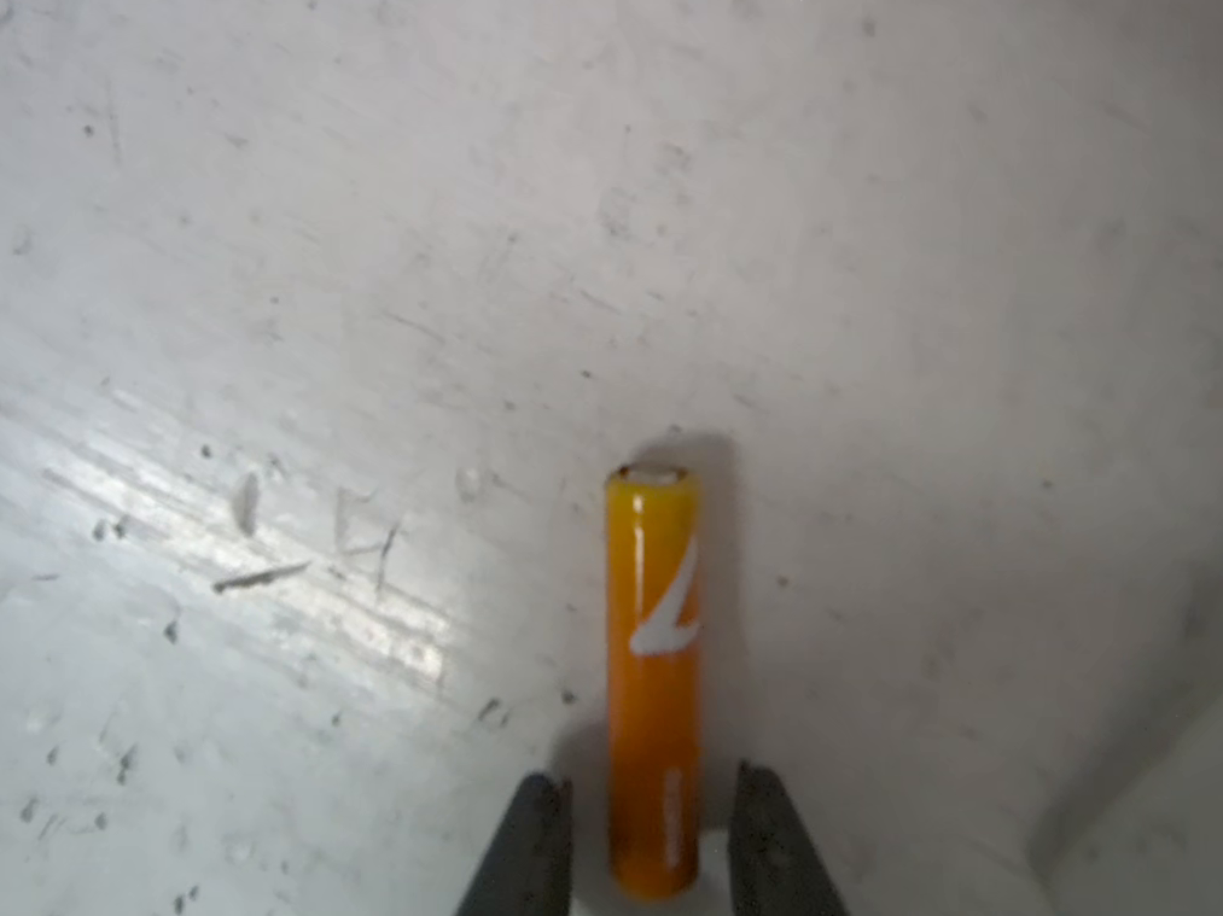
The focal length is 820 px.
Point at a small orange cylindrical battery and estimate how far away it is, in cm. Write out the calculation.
Pixel: (653, 494)
Edge pixels: (652, 466), (654, 898)
Span in the image = √((654 − 652)² + (898 − 466)²) = 432 px
Actual span ≈ 4.7 cm
Depth = focal length × actual span ÷ span in the image = 820 × 4.7 ÷ 432 = 8.9 cm
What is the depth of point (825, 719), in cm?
9.5
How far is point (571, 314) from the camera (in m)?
0.091
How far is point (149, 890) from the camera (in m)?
0.100
